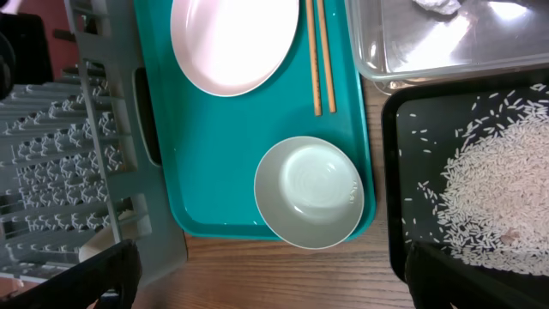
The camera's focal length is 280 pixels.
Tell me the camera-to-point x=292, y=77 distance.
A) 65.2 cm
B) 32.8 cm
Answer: B
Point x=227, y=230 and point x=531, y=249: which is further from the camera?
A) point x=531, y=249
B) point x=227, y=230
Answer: B
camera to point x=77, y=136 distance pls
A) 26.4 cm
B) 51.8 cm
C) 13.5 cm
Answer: B
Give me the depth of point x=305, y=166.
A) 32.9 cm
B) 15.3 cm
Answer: A
